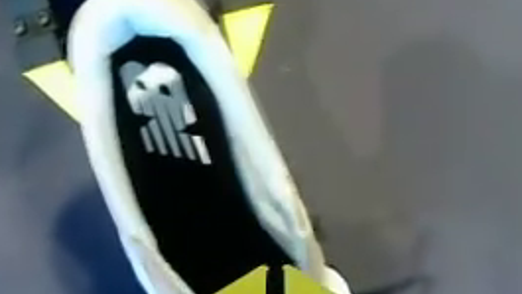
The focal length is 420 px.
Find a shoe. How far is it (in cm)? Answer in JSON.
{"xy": [199, 194], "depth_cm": 20.7}
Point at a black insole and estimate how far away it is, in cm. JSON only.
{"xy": [178, 143], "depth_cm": 20.1}
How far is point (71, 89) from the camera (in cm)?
16.5
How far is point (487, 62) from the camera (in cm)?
27.7
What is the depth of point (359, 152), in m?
0.258
